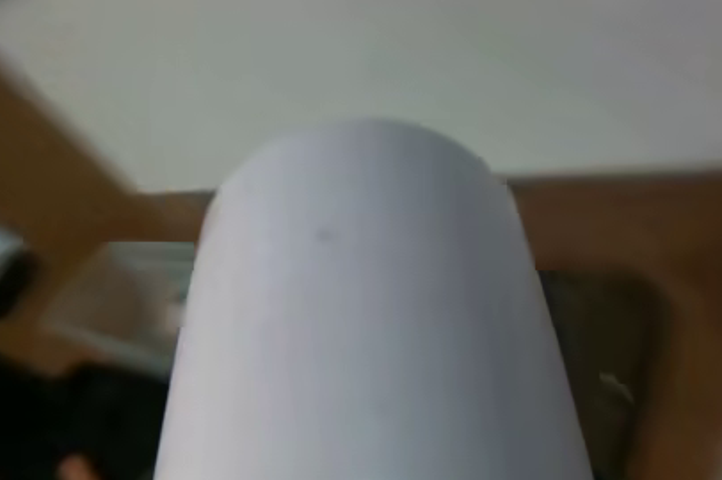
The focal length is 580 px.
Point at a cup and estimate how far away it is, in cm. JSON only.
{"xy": [374, 342], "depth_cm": 7.2}
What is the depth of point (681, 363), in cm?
38.4
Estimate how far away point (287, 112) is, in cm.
65.9
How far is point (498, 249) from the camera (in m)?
0.09
